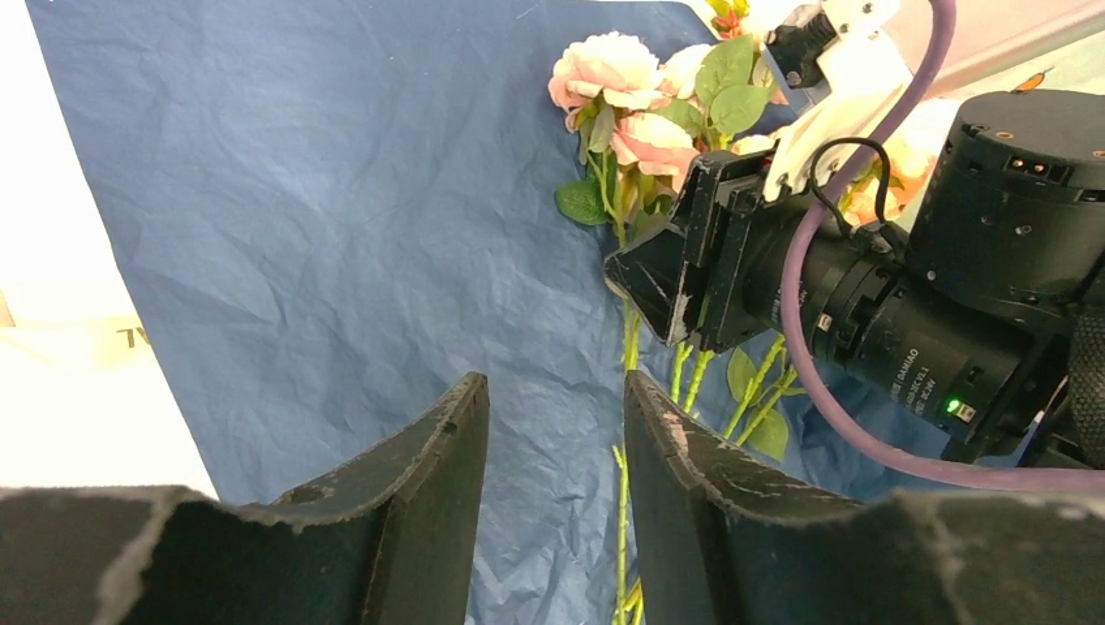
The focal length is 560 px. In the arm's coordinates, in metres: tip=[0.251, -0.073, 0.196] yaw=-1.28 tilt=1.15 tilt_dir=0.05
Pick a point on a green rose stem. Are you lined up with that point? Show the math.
Green rose stem: pixel (773, 354)
Spot straight below the gripper: (401, 410)
Offset right in the image ≈ 0.265 m
Offset up in the image ≈ 0.043 m
Image right, in the arm's axes = (cos(yaw), sin(yaw)) = (cos(-1.28), sin(-1.28)) = (0.287, -0.958)
Image up, in the arm's axes = (-sin(yaw), cos(yaw)) = (0.958, 0.287)
Move = offset right × image right + offset up × image up = 0.265 × (0.287, -0.958) + 0.043 × (0.958, 0.287) = (0.117, -0.242) m
Target = tip + move = (0.251, -0.073) + (0.117, -0.242) = (0.368, -0.315) m
Distance to move = √(0.117² + (-0.242)²) = 0.269 m
Lined up (within 0.02 m)? 0.269 ≥ 0.02, so no
